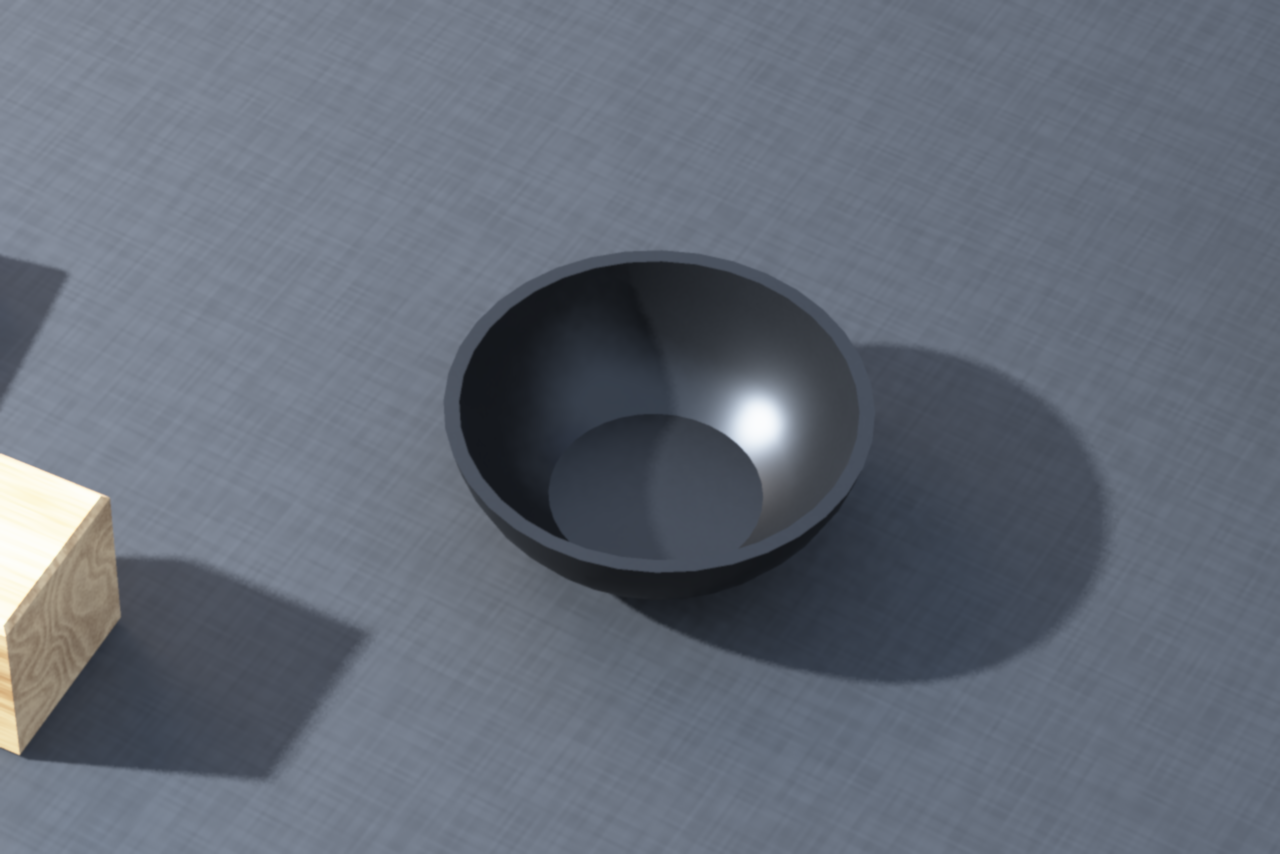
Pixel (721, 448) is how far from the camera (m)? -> Roughly 0.967 m
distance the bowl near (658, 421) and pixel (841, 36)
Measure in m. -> Roughly 0.122 m
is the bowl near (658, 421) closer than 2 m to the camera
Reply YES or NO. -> YES
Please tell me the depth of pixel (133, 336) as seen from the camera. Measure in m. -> Roughly 0.988 m
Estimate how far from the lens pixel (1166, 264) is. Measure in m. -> Roughly 1.008 m
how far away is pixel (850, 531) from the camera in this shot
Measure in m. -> Roughly 0.958 m
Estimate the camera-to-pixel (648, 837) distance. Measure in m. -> Roughly 0.908 m
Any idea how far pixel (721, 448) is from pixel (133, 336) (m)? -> Roughly 0.123 m
